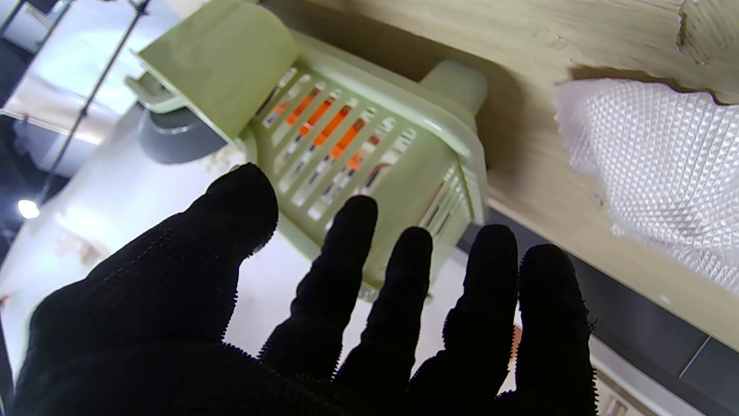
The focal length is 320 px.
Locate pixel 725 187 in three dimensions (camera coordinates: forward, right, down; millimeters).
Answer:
(150, 177, -13)

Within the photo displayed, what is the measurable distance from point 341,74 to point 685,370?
1.907 feet

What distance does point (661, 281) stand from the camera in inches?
14.27

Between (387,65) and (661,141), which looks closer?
(661,141)

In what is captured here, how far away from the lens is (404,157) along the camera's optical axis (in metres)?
0.236

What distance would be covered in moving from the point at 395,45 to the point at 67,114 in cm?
307.9

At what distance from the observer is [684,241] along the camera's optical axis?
0.561ft

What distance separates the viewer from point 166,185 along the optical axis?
3.135 ft

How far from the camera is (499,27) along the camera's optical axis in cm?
19.6

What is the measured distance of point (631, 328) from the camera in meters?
0.454

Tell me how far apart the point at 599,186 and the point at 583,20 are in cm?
17.5

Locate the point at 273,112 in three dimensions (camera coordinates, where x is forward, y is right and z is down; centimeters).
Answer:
(28.5, -7.7, -9.2)

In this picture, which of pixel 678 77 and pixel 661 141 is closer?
pixel 678 77

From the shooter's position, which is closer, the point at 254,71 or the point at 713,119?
the point at 713,119

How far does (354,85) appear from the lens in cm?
26.2

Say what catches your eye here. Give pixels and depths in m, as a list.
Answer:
- rack [346, 144]: 0.253 m
- cloth [652, 162]: 0.177 m

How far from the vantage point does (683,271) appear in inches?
12.11

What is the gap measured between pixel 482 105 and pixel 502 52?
77mm
